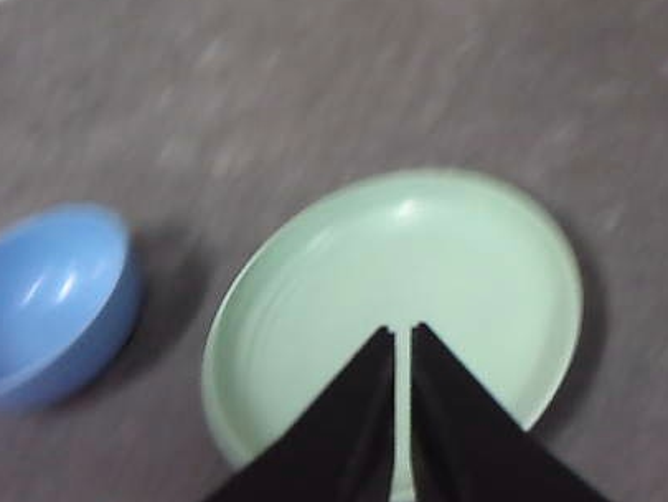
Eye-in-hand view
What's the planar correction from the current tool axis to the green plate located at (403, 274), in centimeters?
Right by 0.2 centimeters, then down by 13.7 centimeters.
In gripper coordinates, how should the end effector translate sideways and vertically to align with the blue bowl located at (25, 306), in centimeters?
Left by 24.4 centimeters, then down by 18.7 centimeters.
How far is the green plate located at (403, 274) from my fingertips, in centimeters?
30.3 centimeters.
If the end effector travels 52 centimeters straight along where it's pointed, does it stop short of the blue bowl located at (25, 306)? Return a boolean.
False
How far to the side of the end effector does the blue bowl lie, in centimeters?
Left by 24.4 centimeters.
